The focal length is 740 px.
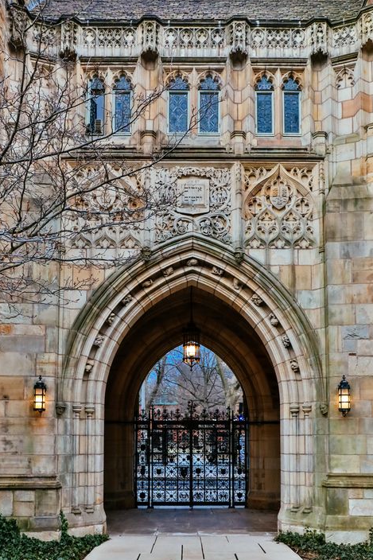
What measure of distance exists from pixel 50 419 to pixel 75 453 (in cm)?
72

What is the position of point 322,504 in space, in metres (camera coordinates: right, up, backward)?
(2.06, -3.40, -11.13)

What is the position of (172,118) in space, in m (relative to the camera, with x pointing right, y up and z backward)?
(-0.24, 2.74, -12.45)

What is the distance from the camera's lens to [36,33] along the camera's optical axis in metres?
12.0

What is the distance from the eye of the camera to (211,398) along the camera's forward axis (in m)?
40.4

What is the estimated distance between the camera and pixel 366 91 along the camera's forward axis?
1190cm

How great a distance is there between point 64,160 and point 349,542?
7283mm

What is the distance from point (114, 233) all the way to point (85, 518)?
4470 mm

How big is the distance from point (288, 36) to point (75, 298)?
5.61 m

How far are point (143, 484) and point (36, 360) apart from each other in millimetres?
7079

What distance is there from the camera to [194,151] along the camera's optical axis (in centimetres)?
1199

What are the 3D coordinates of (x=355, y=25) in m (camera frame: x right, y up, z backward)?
(2.78, 4.18, -12.07)

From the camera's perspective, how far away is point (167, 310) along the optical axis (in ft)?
51.2

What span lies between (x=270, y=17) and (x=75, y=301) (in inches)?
259

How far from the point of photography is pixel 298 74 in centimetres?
1235

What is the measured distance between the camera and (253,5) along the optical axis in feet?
48.6

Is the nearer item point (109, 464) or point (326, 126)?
point (326, 126)

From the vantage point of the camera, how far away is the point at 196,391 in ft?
120

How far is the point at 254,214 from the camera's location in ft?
39.2

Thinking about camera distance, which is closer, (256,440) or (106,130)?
(106,130)

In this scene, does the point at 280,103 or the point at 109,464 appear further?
the point at 109,464
